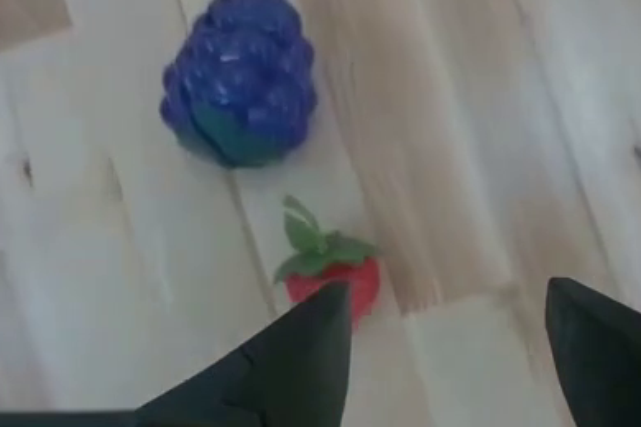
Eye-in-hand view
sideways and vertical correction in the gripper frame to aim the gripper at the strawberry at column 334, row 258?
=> Left: 31 mm, then down: 20 mm.
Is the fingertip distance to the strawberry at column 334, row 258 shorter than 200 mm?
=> Yes.
